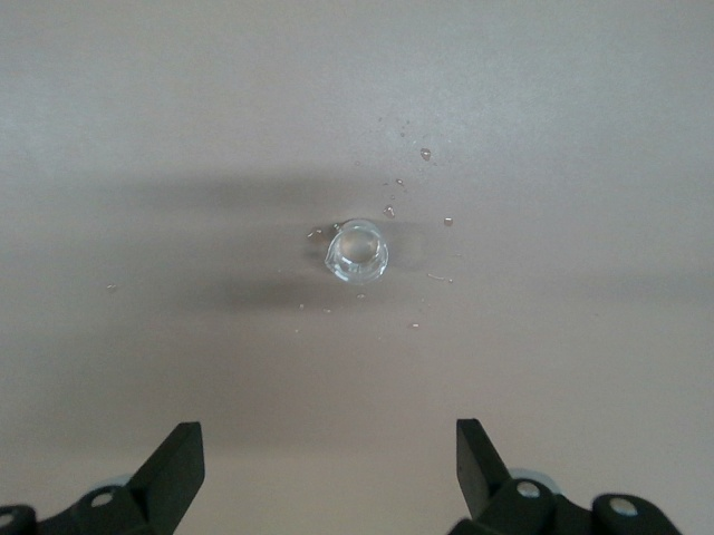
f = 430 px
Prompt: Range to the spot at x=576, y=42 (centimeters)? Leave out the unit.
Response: 37.0

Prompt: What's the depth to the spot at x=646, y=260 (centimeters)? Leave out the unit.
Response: 42.1

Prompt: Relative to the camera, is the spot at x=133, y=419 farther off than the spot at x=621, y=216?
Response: yep

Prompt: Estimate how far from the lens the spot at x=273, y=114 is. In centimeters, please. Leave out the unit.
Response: 39.2

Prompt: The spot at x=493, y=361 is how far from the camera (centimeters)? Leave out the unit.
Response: 45.3

